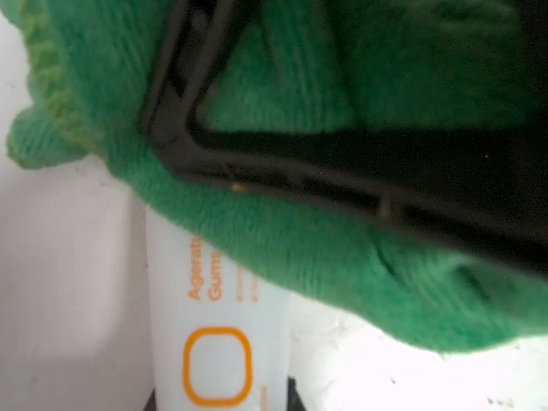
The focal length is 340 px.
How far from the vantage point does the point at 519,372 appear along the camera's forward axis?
0.351 feet

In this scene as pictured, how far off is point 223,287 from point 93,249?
49mm

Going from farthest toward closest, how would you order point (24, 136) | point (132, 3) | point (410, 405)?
point (410, 405)
point (24, 136)
point (132, 3)

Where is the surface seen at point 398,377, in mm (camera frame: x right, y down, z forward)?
(33, 44, 102)

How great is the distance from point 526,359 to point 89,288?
124 mm

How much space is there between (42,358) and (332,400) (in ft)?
0.27

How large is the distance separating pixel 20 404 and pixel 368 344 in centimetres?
9.9

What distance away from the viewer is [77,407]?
0.09m

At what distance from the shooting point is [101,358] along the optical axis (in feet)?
0.30

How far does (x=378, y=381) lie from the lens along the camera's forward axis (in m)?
0.10

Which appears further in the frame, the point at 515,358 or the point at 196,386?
the point at 515,358

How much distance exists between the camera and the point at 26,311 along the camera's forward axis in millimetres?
89

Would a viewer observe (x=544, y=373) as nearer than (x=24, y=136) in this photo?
No

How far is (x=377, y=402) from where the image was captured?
3.94 inches

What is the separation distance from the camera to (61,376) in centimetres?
8.9

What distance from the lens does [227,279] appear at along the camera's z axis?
0.07 m

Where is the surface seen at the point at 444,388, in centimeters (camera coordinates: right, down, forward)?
(4.5, 4.7, 10.3)

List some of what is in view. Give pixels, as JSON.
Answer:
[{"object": "green cloth", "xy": [260, 241]}, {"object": "toothpaste tube", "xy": [217, 322]}]
